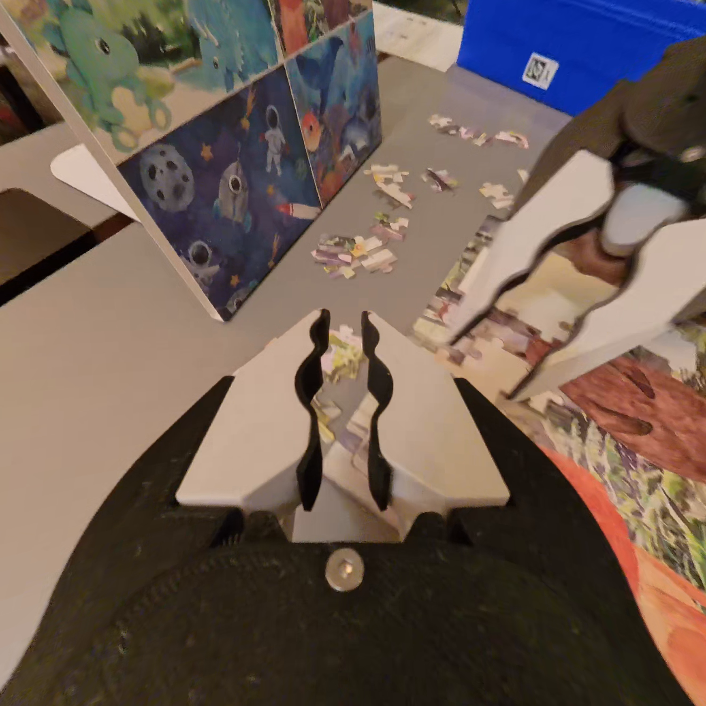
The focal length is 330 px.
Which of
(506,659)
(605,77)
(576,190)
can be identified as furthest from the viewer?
(605,77)

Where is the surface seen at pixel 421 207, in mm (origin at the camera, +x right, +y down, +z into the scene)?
(70, -148, 327)

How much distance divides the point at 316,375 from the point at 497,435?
0.185ft

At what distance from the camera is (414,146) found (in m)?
0.39

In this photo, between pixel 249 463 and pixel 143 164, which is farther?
pixel 143 164

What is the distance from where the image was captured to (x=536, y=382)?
14.7cm

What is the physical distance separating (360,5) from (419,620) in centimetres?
40.9

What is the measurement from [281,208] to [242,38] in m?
0.10

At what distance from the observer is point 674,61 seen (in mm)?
129

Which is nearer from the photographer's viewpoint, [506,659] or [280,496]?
[506,659]

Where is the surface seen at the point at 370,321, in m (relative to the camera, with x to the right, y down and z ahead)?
(0.007, -0.012, 0.124)

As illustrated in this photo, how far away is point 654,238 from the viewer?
0.426ft

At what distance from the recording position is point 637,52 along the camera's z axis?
0.38 metres

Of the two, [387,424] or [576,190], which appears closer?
[387,424]

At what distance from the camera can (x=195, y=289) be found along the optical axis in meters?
0.21

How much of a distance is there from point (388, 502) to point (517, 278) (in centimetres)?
12.3

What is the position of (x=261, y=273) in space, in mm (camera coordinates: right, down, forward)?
(-71, -63, 254)

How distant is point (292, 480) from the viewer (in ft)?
0.23

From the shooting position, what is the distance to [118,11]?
5.30 inches

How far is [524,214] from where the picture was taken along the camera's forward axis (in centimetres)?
15.0

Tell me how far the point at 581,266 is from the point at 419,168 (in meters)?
0.23

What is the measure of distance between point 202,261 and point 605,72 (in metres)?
0.56

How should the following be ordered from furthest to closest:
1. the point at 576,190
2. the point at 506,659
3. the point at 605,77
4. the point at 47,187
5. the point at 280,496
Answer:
the point at 605,77, the point at 47,187, the point at 576,190, the point at 280,496, the point at 506,659
